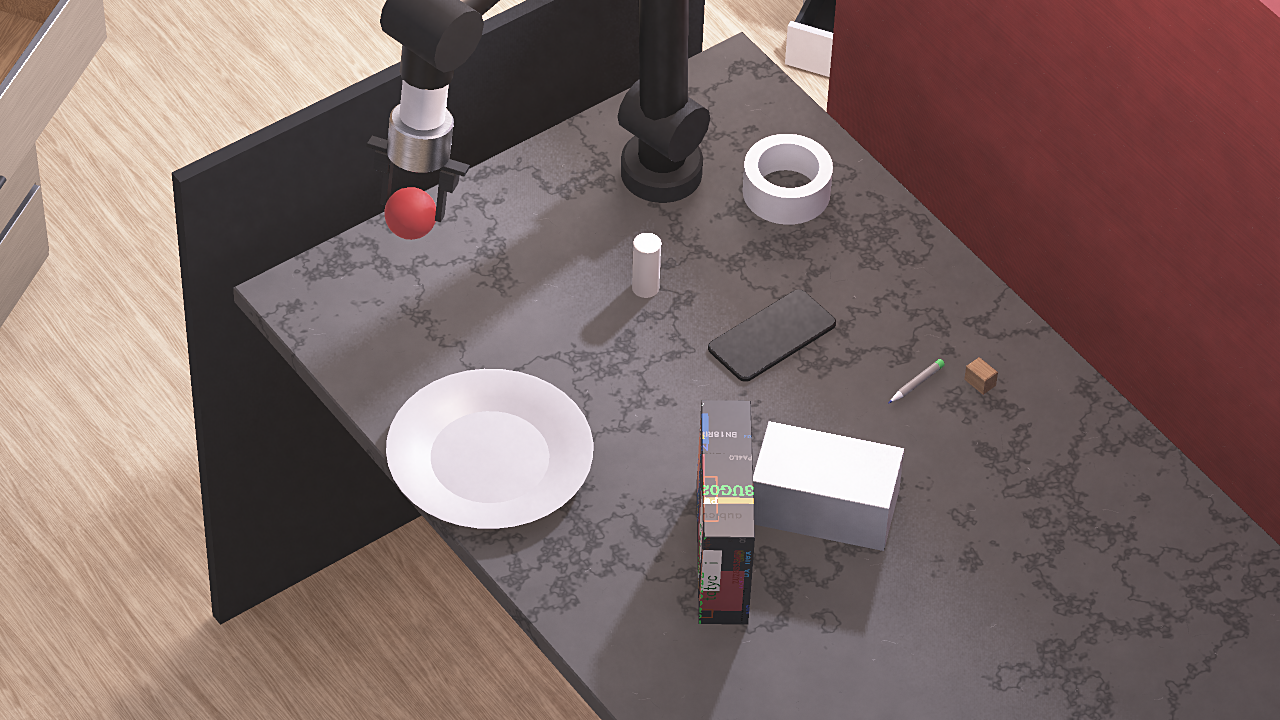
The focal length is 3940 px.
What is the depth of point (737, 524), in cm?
435.9
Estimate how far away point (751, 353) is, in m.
4.72
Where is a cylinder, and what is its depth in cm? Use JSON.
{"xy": [646, 265], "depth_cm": 474.4}
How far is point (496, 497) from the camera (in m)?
4.58
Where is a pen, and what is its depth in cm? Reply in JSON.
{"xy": [918, 380], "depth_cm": 470.1}
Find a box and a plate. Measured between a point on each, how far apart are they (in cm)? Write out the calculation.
Box: at (725, 512), depth ≈ 437.0 cm
Plate: at (489, 448), depth ≈ 462.3 cm
Difference in the image plane ≈ 27.9 cm
Depth difference = 462.3 - 437.0 = 25.3 cm
Total distance = √(difference in the image plane² + depth difference²) = √(27.9² + 25.3²) = 37.7 cm
